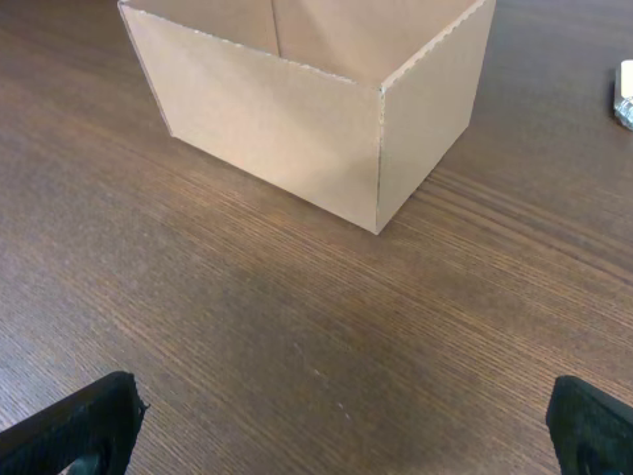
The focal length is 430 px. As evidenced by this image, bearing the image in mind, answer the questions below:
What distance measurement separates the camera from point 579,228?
255 mm

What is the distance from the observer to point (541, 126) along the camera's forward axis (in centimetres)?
31.9

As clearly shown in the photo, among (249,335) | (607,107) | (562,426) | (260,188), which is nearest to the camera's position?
(562,426)

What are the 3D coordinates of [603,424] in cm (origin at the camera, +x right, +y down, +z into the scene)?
(5.1, 3.3, 7.2)

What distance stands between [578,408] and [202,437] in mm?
173

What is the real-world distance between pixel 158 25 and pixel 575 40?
1.230ft

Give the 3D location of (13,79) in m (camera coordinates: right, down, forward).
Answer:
(-0.294, -0.154, 0.434)

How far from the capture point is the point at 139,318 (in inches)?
9.80

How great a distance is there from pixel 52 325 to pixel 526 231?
0.286m

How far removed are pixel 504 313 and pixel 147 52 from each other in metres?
0.272

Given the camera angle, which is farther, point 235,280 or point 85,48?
point 85,48

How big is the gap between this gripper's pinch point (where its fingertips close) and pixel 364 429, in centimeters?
11.8

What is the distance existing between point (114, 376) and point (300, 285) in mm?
163

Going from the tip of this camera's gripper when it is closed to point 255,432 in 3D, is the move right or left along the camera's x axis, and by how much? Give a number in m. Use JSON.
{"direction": "left", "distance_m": 0.035}

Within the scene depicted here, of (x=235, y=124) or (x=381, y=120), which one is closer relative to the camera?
(x=381, y=120)

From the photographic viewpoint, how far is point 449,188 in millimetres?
288

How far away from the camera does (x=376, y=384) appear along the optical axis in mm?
210

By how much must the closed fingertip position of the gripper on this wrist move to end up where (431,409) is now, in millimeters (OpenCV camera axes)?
(48, 47, 105)

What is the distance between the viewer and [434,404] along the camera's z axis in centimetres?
20.0

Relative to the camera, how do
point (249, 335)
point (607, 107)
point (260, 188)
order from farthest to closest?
point (607, 107) → point (260, 188) → point (249, 335)

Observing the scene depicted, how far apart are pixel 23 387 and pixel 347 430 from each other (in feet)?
0.555

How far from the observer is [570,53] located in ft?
1.245

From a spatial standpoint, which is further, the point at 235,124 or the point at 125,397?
the point at 235,124

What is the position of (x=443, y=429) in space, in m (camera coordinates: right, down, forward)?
(0.059, 0.089, 0.193)

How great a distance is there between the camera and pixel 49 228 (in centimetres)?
30.0

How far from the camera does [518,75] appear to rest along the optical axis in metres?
0.364

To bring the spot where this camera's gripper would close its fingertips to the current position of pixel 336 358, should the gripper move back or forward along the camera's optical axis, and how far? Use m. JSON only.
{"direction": "forward", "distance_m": 0.126}
